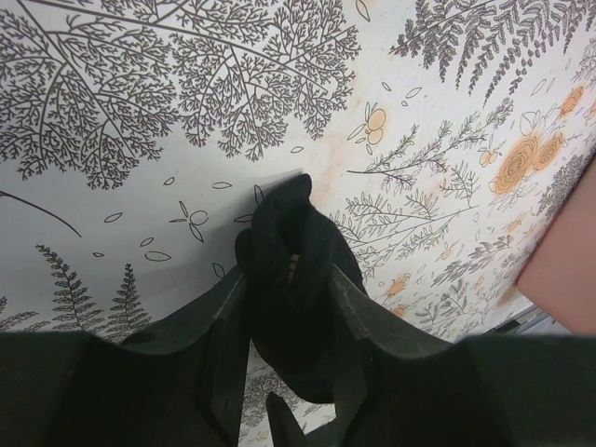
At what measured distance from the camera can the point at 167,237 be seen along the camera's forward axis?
0.133 m

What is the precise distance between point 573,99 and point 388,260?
171 mm

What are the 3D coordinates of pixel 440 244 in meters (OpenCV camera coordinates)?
(0.104, 0.012, 0.253)

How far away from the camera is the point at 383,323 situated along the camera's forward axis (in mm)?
85

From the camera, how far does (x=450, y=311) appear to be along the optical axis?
34.0 centimetres

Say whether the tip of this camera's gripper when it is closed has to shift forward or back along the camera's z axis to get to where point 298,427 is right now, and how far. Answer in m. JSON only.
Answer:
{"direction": "forward", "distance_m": 0.032}

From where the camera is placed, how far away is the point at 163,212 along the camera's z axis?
0.417 ft

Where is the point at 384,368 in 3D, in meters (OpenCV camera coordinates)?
(0.015, 0.022, 0.057)

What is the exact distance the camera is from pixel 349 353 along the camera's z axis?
88 millimetres

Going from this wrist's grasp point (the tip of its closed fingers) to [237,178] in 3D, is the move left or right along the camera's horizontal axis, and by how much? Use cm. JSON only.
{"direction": "left", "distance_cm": 1.8}

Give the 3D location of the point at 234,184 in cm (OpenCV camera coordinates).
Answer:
(-2.1, -1.6, 13.7)

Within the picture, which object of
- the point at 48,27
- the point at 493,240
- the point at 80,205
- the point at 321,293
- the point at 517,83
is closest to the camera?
the point at 48,27

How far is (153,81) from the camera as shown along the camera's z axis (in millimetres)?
103

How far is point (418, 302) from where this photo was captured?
288 mm

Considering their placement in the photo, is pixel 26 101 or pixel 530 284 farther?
pixel 530 284

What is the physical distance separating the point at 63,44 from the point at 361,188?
0.129 m

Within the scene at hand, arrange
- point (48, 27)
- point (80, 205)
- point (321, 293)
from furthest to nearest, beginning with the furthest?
point (321, 293)
point (80, 205)
point (48, 27)

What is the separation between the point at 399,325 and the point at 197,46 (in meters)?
0.094

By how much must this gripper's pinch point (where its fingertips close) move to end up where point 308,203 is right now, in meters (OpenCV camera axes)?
(0.009, -0.028, 0.000)

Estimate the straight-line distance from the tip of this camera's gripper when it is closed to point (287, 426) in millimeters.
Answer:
79

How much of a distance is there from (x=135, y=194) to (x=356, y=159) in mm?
94

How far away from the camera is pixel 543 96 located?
0.223m

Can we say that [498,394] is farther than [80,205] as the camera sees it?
No

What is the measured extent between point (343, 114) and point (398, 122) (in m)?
0.034

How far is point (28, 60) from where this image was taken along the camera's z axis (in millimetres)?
87

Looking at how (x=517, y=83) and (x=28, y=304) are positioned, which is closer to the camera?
(x=28, y=304)

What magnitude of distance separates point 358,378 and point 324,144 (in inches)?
3.85
